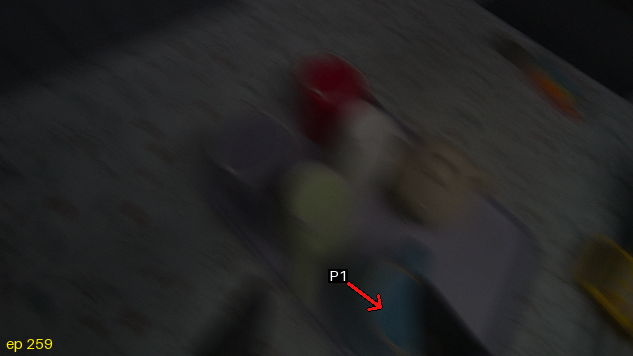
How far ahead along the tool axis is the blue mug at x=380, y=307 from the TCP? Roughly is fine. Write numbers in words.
Five centimetres

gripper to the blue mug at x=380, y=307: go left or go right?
Right

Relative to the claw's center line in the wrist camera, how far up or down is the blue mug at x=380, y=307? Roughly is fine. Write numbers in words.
Down by nine centimetres

